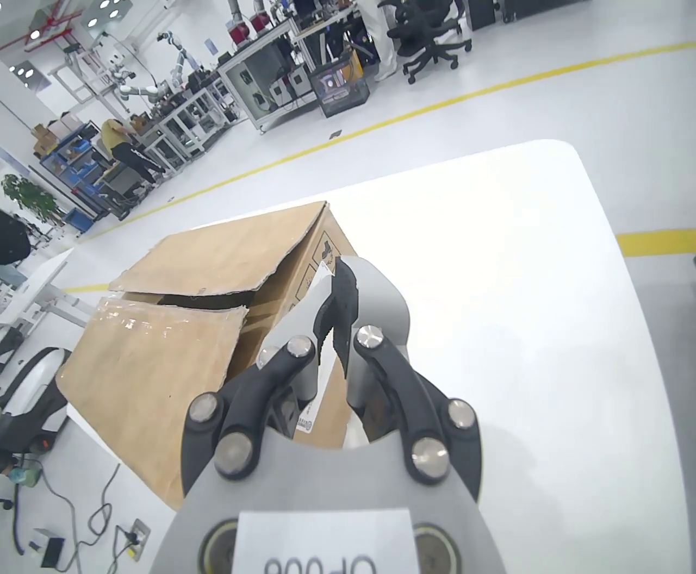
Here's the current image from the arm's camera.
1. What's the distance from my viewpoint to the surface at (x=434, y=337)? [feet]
0.9ft
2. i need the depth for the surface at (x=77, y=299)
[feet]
5.4ft
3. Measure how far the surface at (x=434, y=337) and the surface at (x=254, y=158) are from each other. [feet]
10.5ft
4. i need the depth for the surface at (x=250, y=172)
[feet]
9.0ft
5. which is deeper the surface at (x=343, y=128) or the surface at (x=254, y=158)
the surface at (x=254, y=158)
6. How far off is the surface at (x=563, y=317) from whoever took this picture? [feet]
0.8ft
